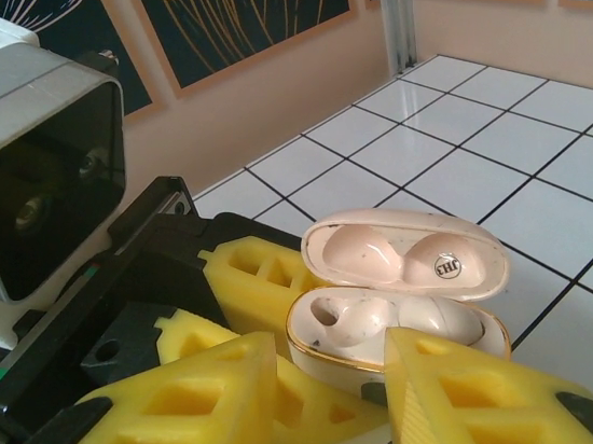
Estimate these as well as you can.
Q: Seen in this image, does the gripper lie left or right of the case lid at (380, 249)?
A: left
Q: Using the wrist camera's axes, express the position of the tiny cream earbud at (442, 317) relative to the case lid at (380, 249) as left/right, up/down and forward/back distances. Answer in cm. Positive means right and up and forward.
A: +1.2, -1.4, -1.6
